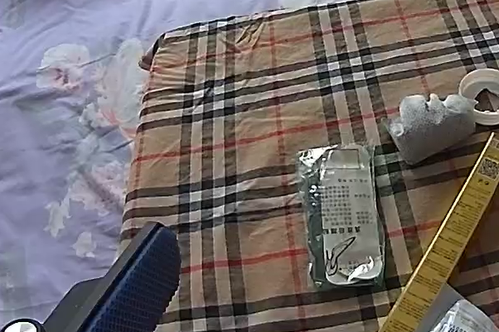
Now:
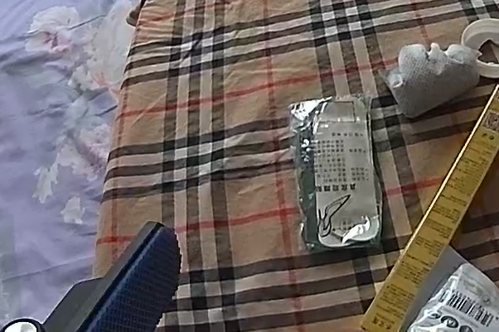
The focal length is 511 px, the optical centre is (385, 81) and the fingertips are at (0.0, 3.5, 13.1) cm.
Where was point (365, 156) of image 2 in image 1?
[369, 200]
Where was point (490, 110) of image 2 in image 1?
[485, 157]
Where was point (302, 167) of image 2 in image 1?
[310, 211]
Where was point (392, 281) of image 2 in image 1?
[394, 316]
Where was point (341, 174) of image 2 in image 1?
[347, 217]
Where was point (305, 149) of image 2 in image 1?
[313, 194]
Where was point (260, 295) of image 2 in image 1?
[272, 329]
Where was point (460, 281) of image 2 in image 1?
[457, 315]
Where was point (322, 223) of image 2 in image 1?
[329, 263]
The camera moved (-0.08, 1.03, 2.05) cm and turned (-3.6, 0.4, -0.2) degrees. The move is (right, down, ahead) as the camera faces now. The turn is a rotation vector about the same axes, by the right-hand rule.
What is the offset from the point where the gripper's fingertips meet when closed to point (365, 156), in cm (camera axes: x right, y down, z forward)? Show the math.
In image 1: (369, 200)
Lens distortion: too large to triangulate
Depth ≈ 27.2 cm
Right of the camera = (x - centre x) * depth / focal length = (365 - 385) * 27.2 / 511 = -1.1 cm
Down from the camera = (y - centre y) * depth / focal length = (156 - 81) * 27.2 / 511 = 4.0 cm
From the fingertips = (right, down, depth) - fingertips = (-1.1, 4.0, 27.2) - (0.0, 3.5, 13.1) = (-1.1, 0.5, 14.1) cm
Between the fingers? no
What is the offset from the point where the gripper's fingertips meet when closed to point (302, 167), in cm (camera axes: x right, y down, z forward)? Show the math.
In image 1: (310, 211)
Lens distortion: too large to triangulate
Depth ≈ 26.7 cm
Right of the camera = (x - centre x) * depth / focal length = (302 - 385) * 26.7 / 511 = -4.3 cm
Down from the camera = (y - centre y) * depth / focal length = (167 - 81) * 26.7 / 511 = 4.5 cm
From the fingertips = (right, down, depth) - fingertips = (-4.3, 4.5, 26.7) - (0.0, 3.5, 13.1) = (-4.3, 1.0, 13.6) cm
Between the fingers? no
